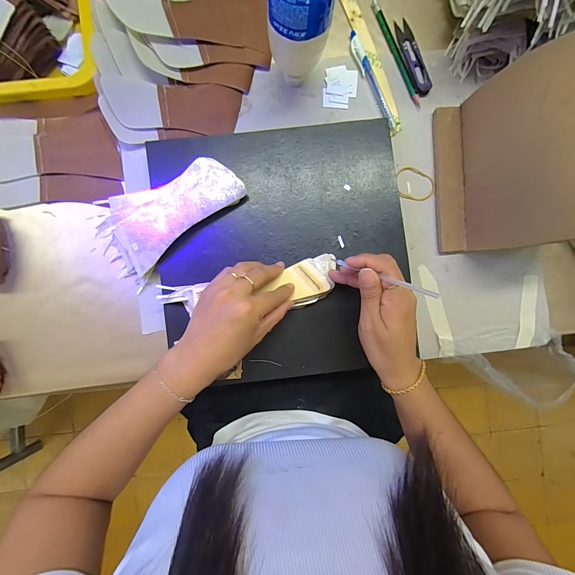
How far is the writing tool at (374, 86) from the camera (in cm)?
37.5
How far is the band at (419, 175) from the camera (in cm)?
38.2
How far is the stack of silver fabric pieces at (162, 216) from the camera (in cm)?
35.6
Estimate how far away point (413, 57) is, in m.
0.371
